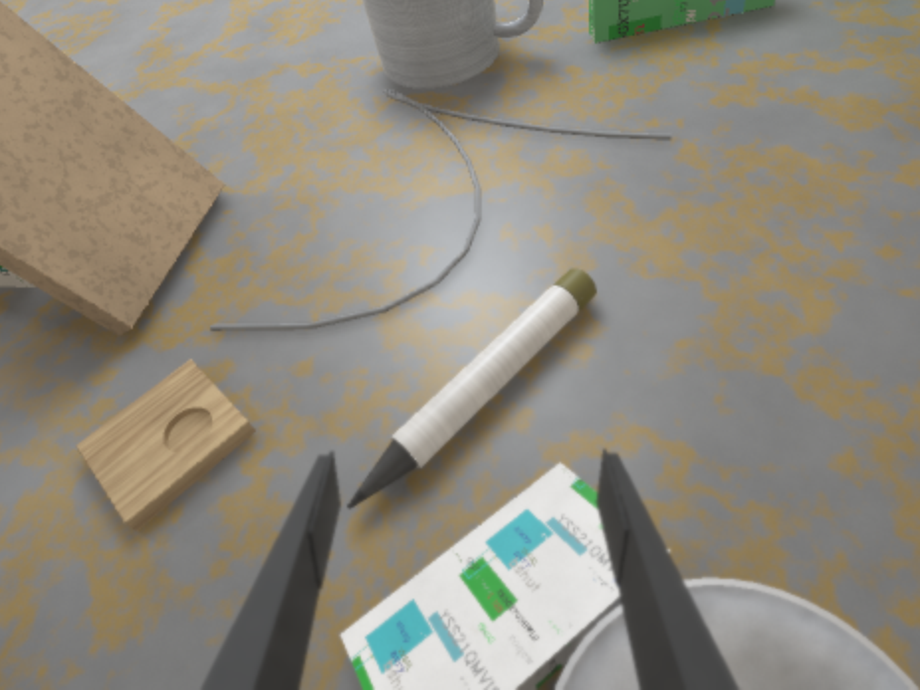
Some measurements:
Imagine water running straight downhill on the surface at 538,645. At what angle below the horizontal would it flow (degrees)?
About 24°.

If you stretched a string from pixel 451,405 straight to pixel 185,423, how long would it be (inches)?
About 5.0 inches.

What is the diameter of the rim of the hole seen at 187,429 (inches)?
About 0.9 inches.

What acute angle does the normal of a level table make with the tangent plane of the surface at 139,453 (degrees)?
About 90°.

